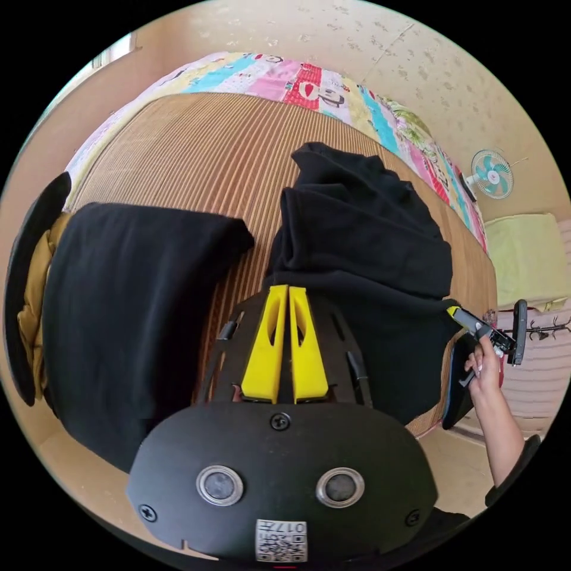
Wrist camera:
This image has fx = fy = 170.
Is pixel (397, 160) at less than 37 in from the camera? yes
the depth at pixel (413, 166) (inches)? approximately 18.8 in
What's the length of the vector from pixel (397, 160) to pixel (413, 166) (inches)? approximately 5.4 in
